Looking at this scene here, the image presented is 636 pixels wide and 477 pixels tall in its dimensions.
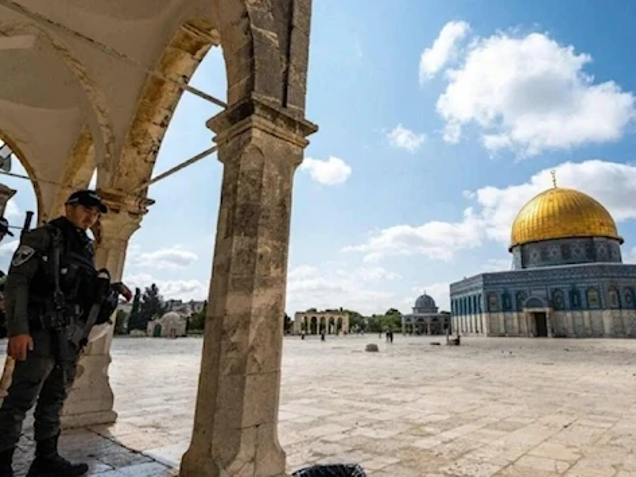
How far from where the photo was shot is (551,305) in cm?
3820

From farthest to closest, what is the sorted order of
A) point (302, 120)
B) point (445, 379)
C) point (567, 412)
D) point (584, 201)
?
point (584, 201) → point (445, 379) → point (567, 412) → point (302, 120)

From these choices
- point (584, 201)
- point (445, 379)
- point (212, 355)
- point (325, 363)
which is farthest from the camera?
point (584, 201)

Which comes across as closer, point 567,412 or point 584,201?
point 567,412

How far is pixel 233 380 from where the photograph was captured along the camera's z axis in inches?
99.0

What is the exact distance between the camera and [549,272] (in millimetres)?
38737

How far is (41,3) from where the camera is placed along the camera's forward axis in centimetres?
435

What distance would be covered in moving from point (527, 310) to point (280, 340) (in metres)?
42.0

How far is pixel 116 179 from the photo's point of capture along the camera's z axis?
4678mm

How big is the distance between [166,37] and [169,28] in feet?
0.33

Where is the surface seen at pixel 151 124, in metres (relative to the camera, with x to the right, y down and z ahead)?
(-2.13, -1.45, 4.87)

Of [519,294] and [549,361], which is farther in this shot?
[519,294]

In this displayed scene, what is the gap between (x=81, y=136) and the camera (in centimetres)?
603

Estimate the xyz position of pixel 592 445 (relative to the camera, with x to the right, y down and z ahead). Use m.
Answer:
(2.62, 1.99, 3.98)

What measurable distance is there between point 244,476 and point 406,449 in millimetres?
1773

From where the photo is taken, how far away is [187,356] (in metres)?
14.7

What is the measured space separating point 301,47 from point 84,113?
3.66 m

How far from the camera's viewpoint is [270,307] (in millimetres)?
2738

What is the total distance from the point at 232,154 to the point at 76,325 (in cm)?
163

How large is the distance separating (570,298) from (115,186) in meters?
41.9

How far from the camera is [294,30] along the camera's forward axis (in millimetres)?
3466

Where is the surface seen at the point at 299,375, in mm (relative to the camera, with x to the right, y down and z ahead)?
(-453, 3199, 9185)

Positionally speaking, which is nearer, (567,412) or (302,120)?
(302,120)
